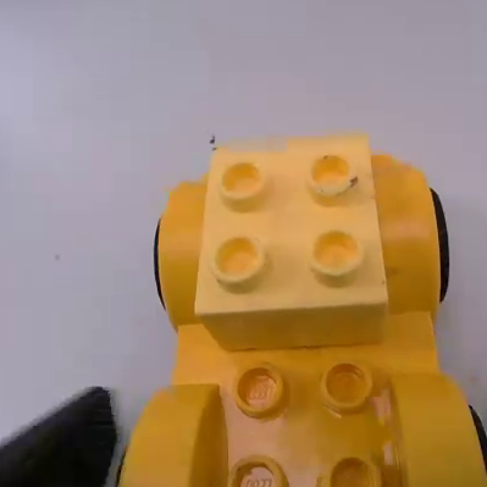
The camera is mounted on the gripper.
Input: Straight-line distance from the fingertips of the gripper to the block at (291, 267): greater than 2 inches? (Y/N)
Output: N
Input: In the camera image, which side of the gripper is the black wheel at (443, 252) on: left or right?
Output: right
